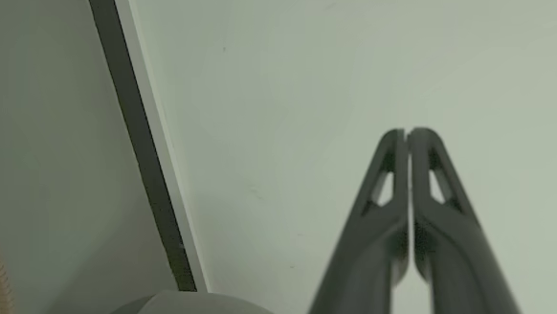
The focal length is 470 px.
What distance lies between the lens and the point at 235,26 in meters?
0.76

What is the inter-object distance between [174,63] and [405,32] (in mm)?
384

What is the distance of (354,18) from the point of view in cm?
69.4

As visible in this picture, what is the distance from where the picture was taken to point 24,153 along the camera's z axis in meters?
0.71

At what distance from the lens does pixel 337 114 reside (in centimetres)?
79.7

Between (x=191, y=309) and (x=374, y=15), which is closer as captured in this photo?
(x=374, y=15)

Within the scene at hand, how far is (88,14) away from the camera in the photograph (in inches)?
31.27

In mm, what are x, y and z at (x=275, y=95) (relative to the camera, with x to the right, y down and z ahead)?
(-4, -105, 806)

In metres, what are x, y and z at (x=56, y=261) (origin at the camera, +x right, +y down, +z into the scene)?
(-0.311, 0.148, 0.785)

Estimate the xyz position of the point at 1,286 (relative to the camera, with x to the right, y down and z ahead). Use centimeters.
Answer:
(-23.5, 11.1, 48.3)

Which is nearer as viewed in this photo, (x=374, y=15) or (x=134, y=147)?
(x=374, y=15)

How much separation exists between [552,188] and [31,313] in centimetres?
82.9

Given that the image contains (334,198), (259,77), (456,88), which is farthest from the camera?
(334,198)

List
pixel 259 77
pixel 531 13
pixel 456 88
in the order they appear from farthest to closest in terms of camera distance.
pixel 259 77 > pixel 456 88 > pixel 531 13

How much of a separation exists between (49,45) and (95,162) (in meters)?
0.20

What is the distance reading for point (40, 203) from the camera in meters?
0.74

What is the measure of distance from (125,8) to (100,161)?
0.25 metres

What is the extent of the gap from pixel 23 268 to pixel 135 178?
0.27 meters

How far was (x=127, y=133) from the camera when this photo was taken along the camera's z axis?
92.2 centimetres

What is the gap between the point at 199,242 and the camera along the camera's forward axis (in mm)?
1051

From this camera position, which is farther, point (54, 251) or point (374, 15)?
point (54, 251)

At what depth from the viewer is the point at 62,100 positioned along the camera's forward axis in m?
0.76

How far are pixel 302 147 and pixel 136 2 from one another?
13.95 inches
